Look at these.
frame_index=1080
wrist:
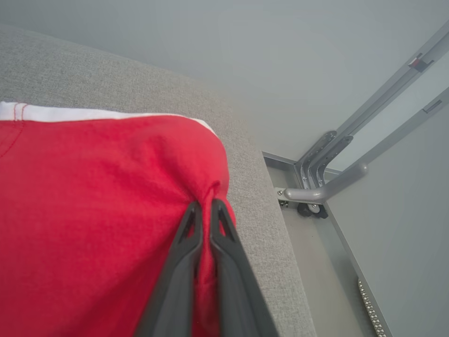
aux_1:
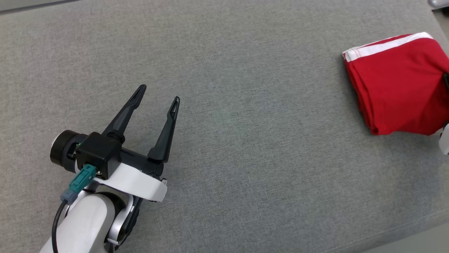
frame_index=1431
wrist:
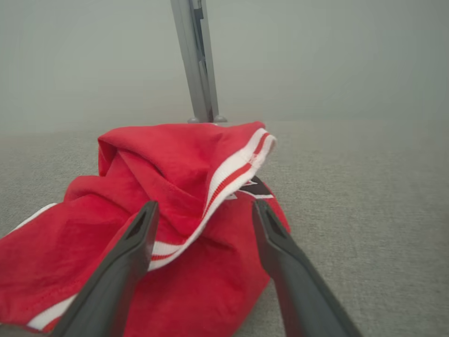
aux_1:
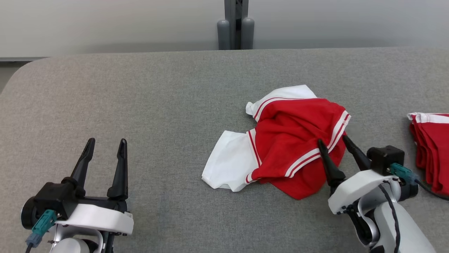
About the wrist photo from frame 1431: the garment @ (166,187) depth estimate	112 mm.
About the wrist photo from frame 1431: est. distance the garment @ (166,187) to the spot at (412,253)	169 mm.
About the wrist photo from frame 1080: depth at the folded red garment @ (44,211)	107 mm.
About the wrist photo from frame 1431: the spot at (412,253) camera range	159 mm.
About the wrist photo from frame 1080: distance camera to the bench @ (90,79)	236 mm.
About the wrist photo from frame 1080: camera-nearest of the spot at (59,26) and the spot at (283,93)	The spot at (59,26).
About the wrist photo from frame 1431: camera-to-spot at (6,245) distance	101 mm.
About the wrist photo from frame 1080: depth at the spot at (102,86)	237 mm.
